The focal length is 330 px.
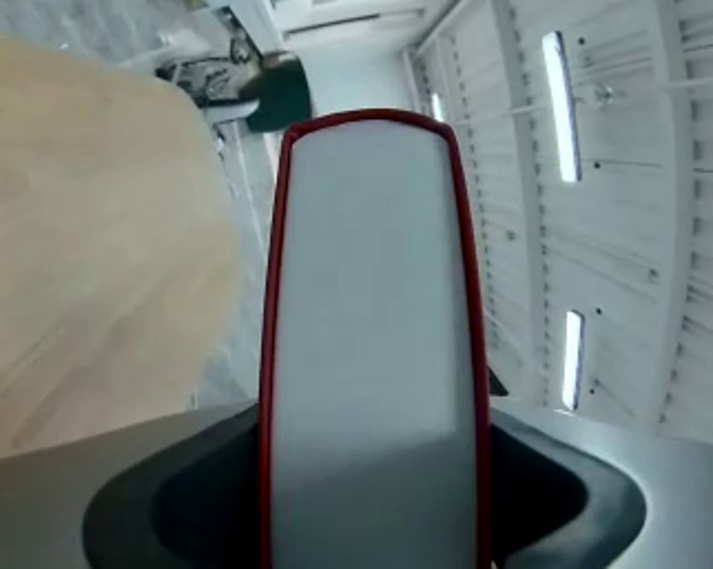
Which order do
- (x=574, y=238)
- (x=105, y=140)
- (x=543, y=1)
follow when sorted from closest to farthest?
(x=105, y=140), (x=543, y=1), (x=574, y=238)

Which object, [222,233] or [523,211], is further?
[523,211]

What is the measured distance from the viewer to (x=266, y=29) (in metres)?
2.929

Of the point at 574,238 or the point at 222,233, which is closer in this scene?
the point at 222,233

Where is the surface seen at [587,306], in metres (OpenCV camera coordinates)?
(2.140, 0.269, 2.767)

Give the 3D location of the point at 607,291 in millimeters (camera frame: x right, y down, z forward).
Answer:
(2106, 122, 2438)

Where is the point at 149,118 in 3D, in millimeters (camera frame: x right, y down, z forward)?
(-349, -264, 464)

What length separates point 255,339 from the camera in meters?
2.021

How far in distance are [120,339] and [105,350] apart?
0.030 meters

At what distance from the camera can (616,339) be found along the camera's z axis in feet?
8.049

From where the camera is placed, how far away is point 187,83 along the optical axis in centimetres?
124.4

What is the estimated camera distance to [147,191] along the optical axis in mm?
450

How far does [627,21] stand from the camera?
1.314 m

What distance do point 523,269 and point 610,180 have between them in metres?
1.810

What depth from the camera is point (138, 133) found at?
1.420 ft

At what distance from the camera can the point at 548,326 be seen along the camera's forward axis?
3.565 meters

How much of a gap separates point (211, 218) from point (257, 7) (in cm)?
304.5

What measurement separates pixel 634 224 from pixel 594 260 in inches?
23.46

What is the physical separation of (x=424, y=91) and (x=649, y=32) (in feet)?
12.110

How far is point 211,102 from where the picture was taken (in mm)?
1389

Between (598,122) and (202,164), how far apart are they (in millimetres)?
2662

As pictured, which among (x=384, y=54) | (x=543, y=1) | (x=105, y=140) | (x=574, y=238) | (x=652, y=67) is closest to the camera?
(x=105, y=140)

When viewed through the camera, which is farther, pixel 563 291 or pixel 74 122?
pixel 563 291
